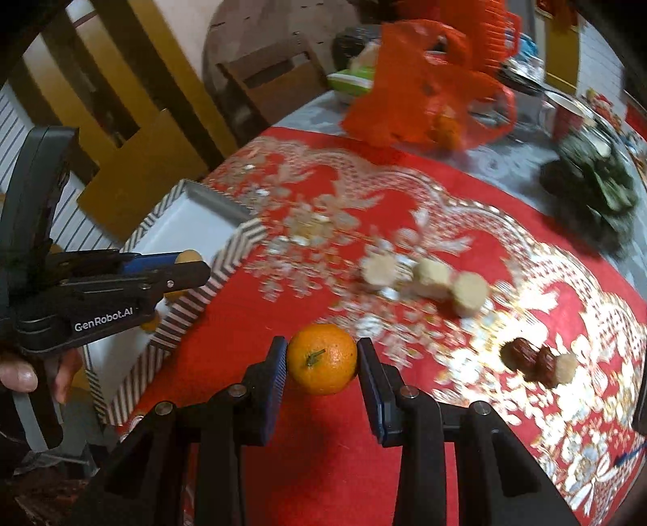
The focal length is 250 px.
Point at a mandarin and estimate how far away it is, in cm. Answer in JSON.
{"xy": [322, 357], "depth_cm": 10.1}
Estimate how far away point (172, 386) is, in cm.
21.4
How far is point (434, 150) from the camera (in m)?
0.281
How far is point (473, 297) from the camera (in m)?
0.162
